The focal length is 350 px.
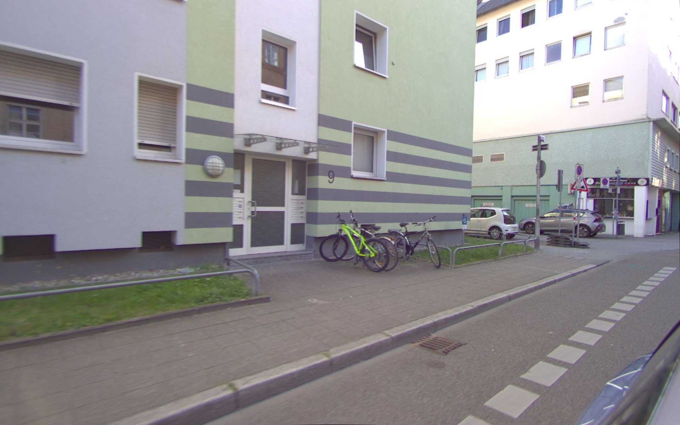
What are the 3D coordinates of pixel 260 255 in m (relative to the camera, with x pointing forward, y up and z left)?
(7.38, -0.94, 1.57)

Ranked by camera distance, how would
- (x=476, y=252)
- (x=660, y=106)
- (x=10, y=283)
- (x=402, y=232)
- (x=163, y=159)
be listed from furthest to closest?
(x=660, y=106) → (x=476, y=252) → (x=402, y=232) → (x=163, y=159) → (x=10, y=283)

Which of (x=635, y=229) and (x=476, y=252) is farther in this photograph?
(x=635, y=229)

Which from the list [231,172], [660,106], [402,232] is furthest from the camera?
[660,106]

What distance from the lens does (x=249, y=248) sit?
7.66 m

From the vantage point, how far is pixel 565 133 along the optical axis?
2252 cm

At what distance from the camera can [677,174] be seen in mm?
23866

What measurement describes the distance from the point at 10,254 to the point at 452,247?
9571 mm

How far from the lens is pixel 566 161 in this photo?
22.4m

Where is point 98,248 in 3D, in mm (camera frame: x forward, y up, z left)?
(5634, -620, 3791)

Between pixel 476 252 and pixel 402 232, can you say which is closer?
pixel 402 232

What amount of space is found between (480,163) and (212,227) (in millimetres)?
24389

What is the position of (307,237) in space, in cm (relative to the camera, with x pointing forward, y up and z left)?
(860, -69, 68)

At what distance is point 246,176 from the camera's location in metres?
7.57

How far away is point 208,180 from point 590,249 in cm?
1316

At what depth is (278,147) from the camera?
24.9 ft

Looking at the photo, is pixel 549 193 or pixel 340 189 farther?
pixel 549 193

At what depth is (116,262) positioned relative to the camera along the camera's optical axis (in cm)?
579

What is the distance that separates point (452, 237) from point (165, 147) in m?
9.64

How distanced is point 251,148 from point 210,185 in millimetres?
1151

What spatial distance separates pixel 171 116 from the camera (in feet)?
21.1

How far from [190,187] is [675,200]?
1496 inches

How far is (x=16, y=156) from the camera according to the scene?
486 cm
